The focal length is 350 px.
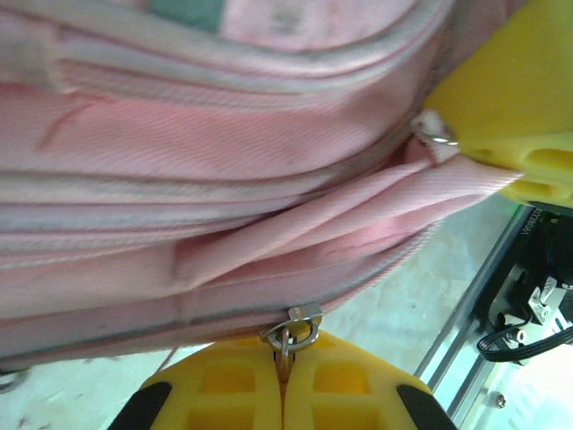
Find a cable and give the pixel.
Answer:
(523, 352)

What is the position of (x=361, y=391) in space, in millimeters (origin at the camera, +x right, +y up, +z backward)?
(16, -34, -68)

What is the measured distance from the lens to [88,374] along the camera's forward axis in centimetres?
14.9

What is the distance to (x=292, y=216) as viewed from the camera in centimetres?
7.4

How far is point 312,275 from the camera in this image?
0.081 metres

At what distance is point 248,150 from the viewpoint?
7.3 centimetres

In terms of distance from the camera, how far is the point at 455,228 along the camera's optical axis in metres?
0.248

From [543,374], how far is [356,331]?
20.7 cm

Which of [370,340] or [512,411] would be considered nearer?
[370,340]

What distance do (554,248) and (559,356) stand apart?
4.32 inches

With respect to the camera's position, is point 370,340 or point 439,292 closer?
point 370,340

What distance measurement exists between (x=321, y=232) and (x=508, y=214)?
0.262 meters

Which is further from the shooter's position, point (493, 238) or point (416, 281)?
point (493, 238)

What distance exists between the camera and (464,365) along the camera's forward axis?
254mm

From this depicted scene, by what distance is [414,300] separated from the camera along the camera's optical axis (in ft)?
0.759

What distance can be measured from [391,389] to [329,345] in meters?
0.020

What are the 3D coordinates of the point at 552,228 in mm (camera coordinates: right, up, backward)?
(213, -9, -272)

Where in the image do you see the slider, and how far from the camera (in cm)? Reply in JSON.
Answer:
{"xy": [304, 318], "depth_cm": 7.9}

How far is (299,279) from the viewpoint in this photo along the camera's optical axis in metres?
0.081
